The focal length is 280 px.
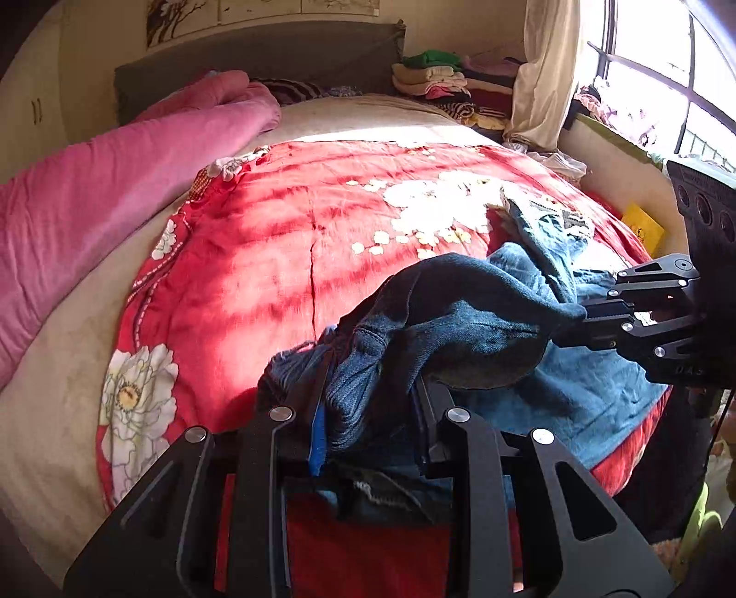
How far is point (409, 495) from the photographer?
0.138 meters

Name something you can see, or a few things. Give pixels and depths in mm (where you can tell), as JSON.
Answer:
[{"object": "rolled pink duvet", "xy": [115, 193]}, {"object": "curtain", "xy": [548, 69]}, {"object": "grey headboard", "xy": [258, 60]}, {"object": "pants", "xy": [460, 322], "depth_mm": 110}]

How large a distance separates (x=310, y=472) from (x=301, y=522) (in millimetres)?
121

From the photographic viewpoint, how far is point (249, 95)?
3.408ft

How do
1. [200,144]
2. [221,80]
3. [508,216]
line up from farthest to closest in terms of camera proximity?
[221,80]
[200,144]
[508,216]

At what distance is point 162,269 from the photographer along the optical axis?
0.268 m

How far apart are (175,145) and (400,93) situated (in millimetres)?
1712

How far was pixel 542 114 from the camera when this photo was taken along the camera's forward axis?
49.37 inches

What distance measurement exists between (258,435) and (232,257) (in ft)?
0.865

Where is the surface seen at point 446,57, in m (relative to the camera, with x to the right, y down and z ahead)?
(0.518, -1.529, 1.304)

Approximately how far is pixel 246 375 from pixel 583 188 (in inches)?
79.66

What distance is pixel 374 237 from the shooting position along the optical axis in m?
0.326

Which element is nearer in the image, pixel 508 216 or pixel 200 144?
pixel 508 216

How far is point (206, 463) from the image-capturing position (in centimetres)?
5.5

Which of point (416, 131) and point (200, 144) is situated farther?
point (416, 131)

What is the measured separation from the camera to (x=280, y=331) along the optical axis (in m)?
0.233

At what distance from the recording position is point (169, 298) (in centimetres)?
24.8

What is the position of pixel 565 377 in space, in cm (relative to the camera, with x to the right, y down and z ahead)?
(17.5, 7.4, 19.8)
